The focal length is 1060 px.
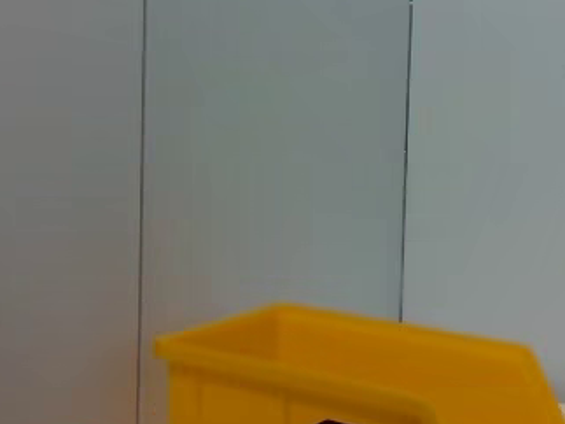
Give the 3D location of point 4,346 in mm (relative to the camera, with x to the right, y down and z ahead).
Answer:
(-154, 74, 591)

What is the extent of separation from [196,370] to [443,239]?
18.17 inches

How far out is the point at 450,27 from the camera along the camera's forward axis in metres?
1.005

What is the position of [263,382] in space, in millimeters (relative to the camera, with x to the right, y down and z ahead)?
(-11, 94, 599)

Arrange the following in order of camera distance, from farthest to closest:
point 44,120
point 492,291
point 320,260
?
point 492,291 > point 320,260 > point 44,120

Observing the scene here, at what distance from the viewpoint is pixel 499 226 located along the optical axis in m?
1.005

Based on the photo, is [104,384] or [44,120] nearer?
[44,120]

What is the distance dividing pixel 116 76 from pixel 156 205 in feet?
0.316

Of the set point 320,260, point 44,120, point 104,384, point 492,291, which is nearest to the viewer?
point 44,120

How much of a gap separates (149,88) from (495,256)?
1.486ft

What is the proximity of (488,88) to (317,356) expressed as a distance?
37.9 centimetres

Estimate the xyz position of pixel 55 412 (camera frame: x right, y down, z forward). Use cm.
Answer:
(-13.4, 11.8, 63.5)

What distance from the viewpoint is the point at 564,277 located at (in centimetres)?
98.2

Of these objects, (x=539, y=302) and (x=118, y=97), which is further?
(x=539, y=302)

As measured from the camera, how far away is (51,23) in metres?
0.592

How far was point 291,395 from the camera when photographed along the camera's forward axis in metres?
0.590

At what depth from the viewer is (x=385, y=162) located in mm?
1004

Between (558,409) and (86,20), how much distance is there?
0.359m

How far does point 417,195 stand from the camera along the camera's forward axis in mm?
1043

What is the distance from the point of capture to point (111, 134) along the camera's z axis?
65.0 centimetres

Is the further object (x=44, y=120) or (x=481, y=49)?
(x=481, y=49)

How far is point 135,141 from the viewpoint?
26.45 inches

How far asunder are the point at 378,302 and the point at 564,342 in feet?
0.549
